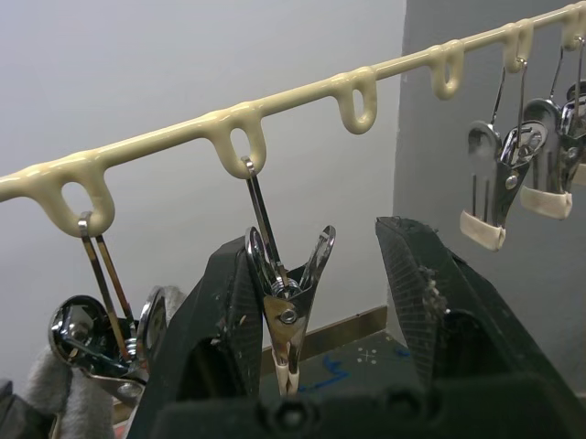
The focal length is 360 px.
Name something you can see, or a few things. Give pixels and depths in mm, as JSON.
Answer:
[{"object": "metal clip", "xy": [285, 297], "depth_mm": 98}]

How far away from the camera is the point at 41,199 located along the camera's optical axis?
0.289 ft

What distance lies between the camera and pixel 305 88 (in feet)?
0.372

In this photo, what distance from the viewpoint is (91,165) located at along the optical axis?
95 millimetres

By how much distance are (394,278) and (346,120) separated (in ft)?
0.208

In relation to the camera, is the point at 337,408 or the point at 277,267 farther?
the point at 277,267

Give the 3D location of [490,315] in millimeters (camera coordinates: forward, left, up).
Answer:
(64, -35, -17)

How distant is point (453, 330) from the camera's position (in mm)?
65

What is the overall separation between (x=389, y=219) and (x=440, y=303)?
35 mm

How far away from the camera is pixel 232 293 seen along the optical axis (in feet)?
0.245

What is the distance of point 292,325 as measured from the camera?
99 millimetres

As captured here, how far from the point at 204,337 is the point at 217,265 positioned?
2.1 centimetres

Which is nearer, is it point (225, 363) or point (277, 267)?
point (225, 363)

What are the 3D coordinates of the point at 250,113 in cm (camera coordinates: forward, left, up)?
(10.7, 1.3, 3.1)

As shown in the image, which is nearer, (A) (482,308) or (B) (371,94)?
(A) (482,308)

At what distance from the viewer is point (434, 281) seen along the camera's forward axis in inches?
2.74

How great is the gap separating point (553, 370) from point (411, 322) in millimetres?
26

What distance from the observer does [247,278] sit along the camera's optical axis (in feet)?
0.292
